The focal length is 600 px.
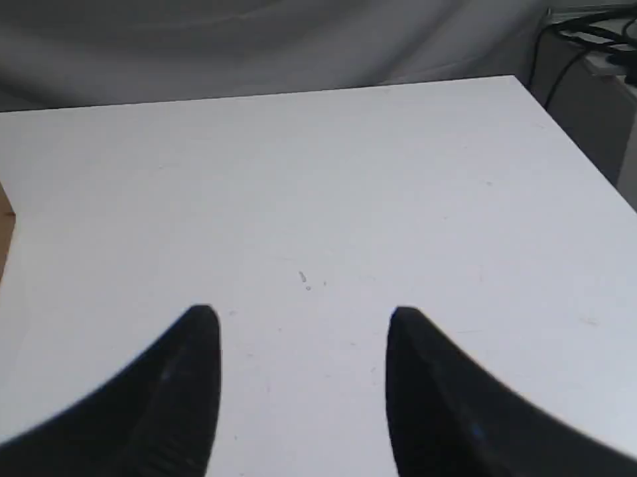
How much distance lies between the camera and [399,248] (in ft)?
1.45

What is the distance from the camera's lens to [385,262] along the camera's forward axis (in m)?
0.43

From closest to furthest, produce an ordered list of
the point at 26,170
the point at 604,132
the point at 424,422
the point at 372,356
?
the point at 424,422 < the point at 372,356 < the point at 26,170 < the point at 604,132

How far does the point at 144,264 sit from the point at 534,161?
34.0 centimetres

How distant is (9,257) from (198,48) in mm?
704

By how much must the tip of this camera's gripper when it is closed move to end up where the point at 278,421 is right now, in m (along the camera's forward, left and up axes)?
(0.204, 0.018, -0.074)

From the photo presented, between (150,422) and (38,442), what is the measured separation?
0.040 ft

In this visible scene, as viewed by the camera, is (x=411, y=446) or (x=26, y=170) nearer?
(x=411, y=446)

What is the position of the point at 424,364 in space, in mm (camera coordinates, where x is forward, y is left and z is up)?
(93, -16, -19)

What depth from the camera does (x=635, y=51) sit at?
1023 millimetres

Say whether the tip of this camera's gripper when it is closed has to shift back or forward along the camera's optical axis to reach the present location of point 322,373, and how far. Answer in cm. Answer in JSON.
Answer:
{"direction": "forward", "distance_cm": 22.8}

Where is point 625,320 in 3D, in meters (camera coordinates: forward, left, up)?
(0.377, -0.186, -0.050)

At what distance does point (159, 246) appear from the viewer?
1.484 feet

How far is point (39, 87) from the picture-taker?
1036mm

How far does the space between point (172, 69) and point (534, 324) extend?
874mm

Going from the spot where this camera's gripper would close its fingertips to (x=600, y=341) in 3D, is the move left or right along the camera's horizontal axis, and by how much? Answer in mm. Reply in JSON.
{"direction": "right", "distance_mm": 168}

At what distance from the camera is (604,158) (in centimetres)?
104.5

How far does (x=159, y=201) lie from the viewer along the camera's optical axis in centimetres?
50.3

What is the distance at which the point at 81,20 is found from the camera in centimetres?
98.6

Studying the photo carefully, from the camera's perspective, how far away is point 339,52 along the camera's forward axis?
1.13 metres

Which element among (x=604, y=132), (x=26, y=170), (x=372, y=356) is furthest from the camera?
(x=604, y=132)

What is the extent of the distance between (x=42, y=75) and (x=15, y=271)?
2.340ft

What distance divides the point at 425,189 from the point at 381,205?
4.3 centimetres

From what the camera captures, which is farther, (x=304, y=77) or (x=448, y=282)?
(x=304, y=77)

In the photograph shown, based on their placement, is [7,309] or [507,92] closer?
[7,309]

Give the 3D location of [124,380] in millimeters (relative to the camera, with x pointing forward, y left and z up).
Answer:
(86, 27, -20)

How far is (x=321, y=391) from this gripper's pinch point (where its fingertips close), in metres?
0.23
